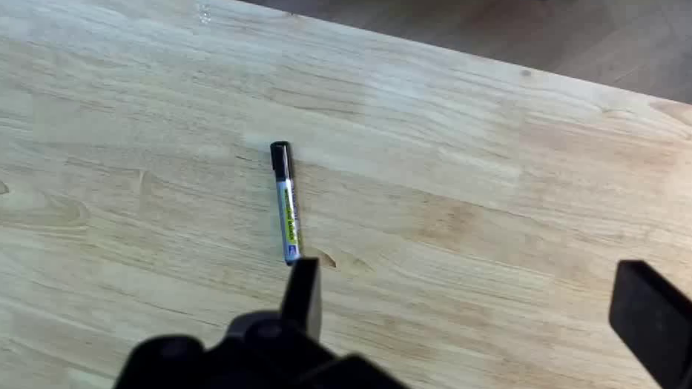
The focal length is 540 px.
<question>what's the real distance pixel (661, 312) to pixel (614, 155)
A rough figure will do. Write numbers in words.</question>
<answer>forty-three centimetres</answer>
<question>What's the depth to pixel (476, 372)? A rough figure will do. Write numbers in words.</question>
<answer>fifty-seven centimetres</answer>
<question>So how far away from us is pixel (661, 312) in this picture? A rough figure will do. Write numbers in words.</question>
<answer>thirteen centimetres</answer>
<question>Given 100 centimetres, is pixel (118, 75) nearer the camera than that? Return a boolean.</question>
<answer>true</answer>
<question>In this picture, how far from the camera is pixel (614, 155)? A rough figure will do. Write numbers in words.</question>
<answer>fifty-one centimetres</answer>
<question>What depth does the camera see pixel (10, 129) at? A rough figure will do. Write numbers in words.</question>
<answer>sixty centimetres</answer>
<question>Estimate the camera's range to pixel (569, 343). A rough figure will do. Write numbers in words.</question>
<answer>fifty-five centimetres</answer>
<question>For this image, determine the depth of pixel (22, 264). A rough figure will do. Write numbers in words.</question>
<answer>sixty-three centimetres</answer>
